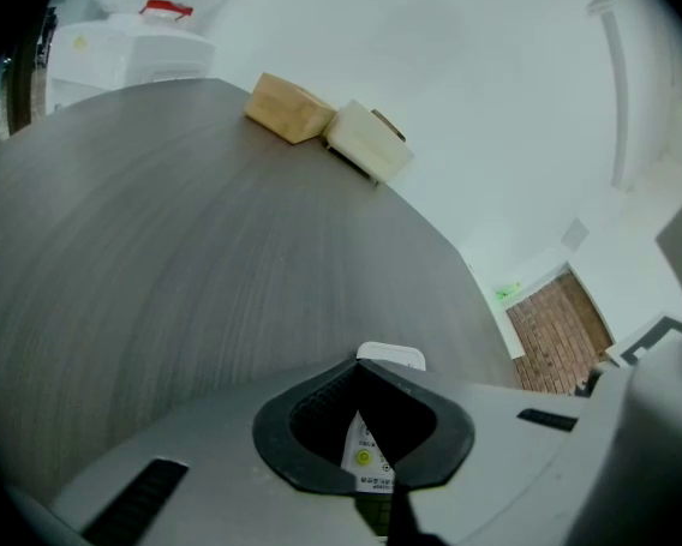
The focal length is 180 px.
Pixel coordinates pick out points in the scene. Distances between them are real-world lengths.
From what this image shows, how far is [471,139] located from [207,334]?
780mm

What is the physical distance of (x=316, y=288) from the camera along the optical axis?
5.44 inches

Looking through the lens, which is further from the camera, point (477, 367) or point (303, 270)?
point (477, 367)

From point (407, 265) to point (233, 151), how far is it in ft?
0.926

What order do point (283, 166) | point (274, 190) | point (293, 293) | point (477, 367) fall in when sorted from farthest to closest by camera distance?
point (477, 367) → point (283, 166) → point (274, 190) → point (293, 293)

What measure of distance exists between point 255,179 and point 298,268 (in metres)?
0.110

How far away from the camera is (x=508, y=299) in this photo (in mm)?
1089

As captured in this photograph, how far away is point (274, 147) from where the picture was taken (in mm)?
232

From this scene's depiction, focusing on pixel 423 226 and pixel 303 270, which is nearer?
pixel 303 270

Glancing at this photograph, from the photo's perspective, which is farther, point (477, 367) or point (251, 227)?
point (477, 367)

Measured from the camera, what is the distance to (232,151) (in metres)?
0.166

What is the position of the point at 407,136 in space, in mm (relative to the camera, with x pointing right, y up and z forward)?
(199, 421, 455)

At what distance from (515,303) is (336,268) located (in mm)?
1742

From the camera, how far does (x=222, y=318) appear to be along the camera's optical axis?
0.282 feet

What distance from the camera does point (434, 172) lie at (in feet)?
1.778

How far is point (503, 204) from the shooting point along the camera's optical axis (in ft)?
2.047

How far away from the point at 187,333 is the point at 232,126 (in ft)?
0.915

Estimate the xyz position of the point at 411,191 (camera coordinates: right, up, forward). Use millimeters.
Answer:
(255, 301, 603)

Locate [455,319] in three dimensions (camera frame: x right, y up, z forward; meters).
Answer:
(0.207, -0.086, 0.288)

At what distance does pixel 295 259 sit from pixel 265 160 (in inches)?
6.05

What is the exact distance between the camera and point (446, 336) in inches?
8.99

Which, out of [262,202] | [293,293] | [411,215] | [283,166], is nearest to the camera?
[293,293]

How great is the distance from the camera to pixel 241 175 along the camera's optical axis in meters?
0.155
